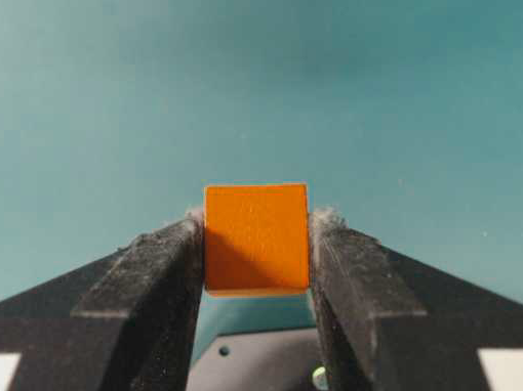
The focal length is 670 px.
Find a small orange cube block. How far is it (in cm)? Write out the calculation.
Position in the image: (257, 239)
Edges: (205, 241), (309, 239)
Apparent span = sqrt((309 - 205)^2 + (241 - 239)^2) = 104 px
True span ≈ 2.2 cm
Distance = focal length * true span / apparent span = 670 * 2.2 / 104 = 14.2 cm
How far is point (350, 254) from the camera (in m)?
0.123
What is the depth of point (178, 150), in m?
0.332
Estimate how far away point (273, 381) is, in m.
0.327
